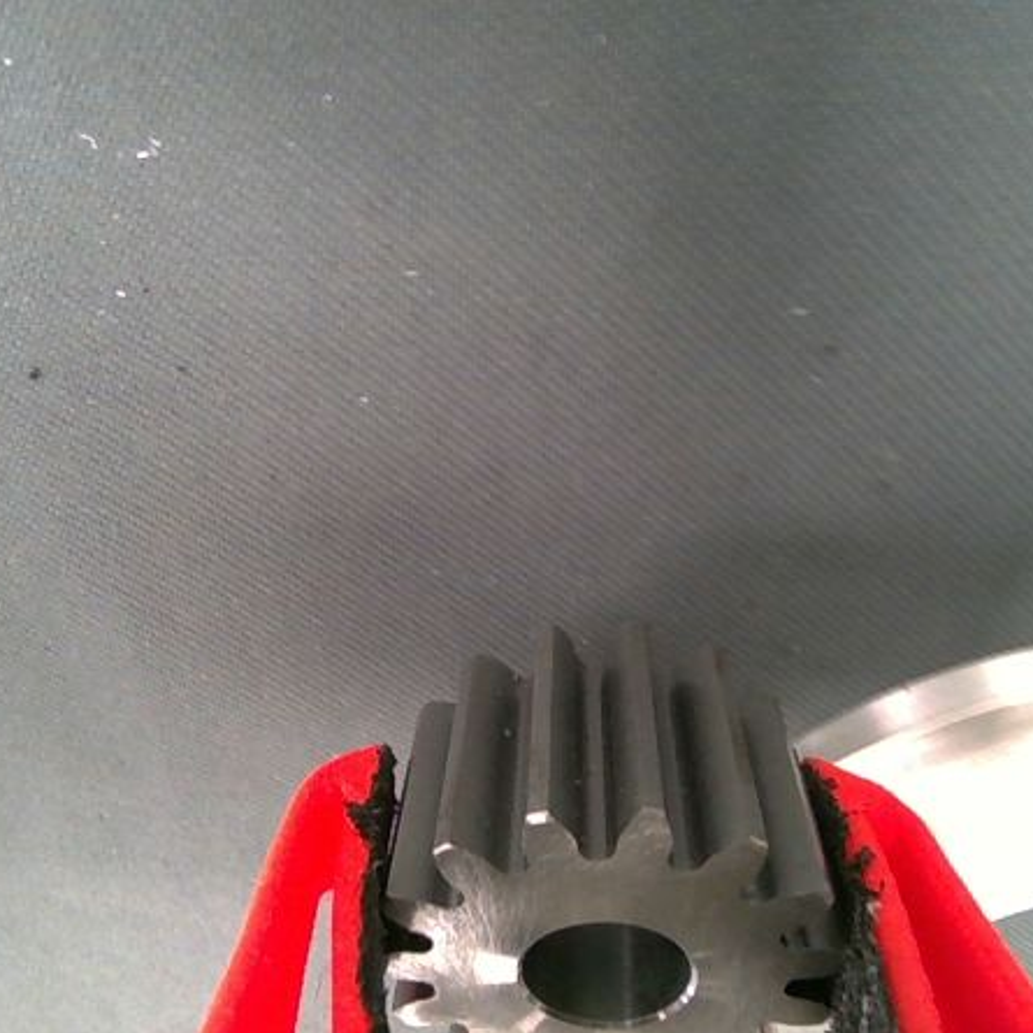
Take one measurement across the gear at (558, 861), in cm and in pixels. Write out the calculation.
Real size ≈ 3.7 cm
Opposite edges: (392, 866), (819, 854)
Size in pixels = √((819 - 392)² + (866 - 854)²) = 427 px
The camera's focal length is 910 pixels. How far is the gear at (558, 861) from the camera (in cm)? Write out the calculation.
Distance from the camera = focal length × real size / size in pixels = 910 × 3.7 / 427 = 7.9 cm
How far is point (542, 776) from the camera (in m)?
0.074
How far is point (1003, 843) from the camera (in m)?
0.124
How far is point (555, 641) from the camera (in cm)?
9.3
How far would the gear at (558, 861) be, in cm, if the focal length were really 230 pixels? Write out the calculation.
Distance from the camera = focal length × real size / size in pixels = 230 × 3.7 / 427 = 2.0 cm
